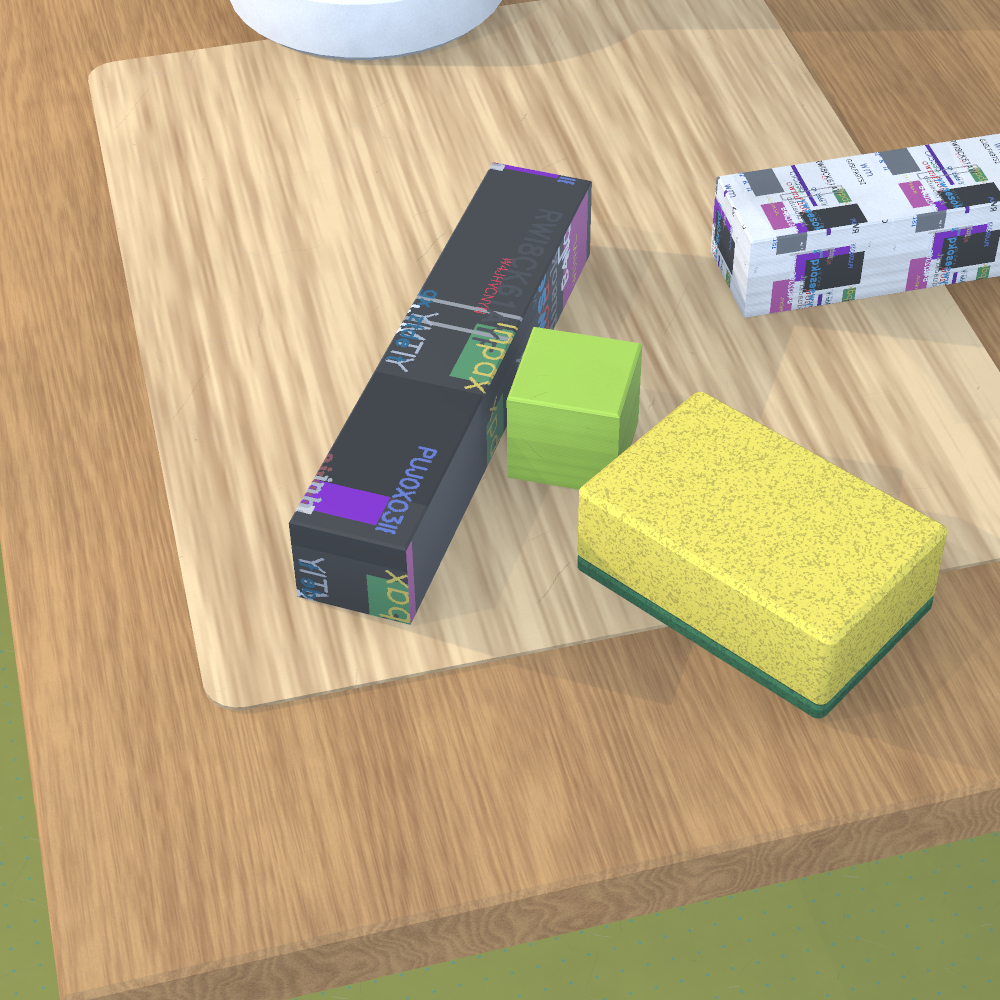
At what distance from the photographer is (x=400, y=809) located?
630 mm

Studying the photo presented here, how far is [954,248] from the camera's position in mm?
790

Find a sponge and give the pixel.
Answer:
(759, 551)

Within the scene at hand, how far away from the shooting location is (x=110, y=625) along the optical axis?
2.247ft

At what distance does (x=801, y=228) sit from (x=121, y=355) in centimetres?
26.3

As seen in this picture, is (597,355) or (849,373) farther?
(849,373)

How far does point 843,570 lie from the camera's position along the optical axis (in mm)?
644

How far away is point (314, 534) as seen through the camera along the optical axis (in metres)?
0.66

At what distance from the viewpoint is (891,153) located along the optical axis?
0.80 m

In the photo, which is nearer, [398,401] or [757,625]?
[757,625]

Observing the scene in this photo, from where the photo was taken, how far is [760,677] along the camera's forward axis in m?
0.66

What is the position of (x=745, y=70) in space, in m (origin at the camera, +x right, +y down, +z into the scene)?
(0.109, -0.191, 0.910)

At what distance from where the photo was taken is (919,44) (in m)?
0.93

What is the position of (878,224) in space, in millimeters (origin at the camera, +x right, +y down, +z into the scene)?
(143, -104, 772)

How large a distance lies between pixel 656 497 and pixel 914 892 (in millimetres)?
842

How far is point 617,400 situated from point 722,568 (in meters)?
0.08

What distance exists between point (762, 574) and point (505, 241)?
0.19m

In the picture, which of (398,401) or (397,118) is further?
(397,118)
